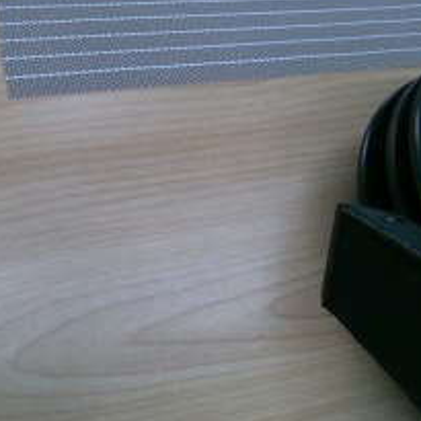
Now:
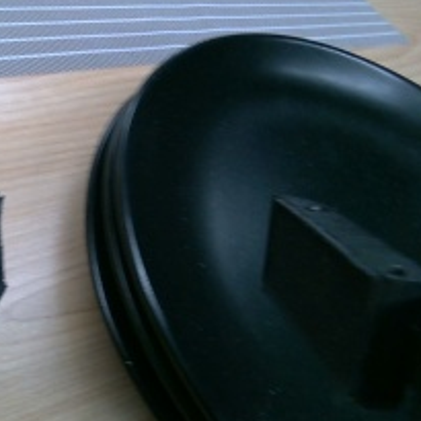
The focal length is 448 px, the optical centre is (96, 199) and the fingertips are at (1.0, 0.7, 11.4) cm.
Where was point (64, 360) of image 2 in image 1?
[333, 361]
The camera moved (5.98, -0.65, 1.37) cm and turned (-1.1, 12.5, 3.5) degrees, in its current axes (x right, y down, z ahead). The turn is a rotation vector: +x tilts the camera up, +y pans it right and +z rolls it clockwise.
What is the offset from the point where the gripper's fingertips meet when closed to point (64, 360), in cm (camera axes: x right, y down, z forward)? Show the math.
Same point in image 1: (333, 361)
Lens distortion: small
With the camera's turn undone = (333, 361) rotated by (1.1, -12.5, -3.5) degrees = (226, 327)
Shift in x = 226 - 64 = 162 px
Pixels from centre = 226 - 96 = 130 px
Depth = (focal length * move right - pixels from centre * move ahead) / shift = (448 * 5.98 - 130 * 1.37) / 162 = (2679.04 - 178.1) / 162 = 2500.94 / 162 = 15.4 cm
Right of the camera = (x - centre x) * depth / focal length = (64 - 96) * 15.4 / 448 = -1.1 cm
Down from the camera = (y - centre y) * depth / focal length = (360 - 199) * 15.4 / 448 = 5.5 cm
Offset = (right, down, depth) - fingertips = (-1.1, 5.5, 15.4) - (1.0, 0.7, 11.4) = (-2.1, 4.8, 4.0) cm
Between the fingers? no
